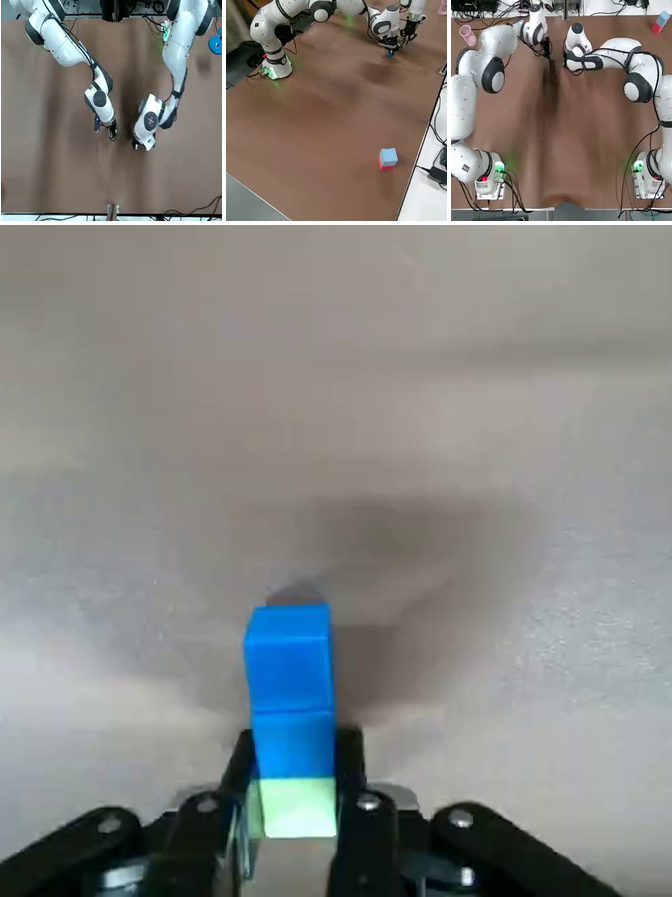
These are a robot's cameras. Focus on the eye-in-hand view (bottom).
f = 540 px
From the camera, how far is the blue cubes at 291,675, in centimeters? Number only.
12.2
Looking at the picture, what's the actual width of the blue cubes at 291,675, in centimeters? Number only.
2.0
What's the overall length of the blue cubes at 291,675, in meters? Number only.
0.057
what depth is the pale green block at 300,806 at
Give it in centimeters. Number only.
13.2
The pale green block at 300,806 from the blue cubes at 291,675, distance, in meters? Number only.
0.035
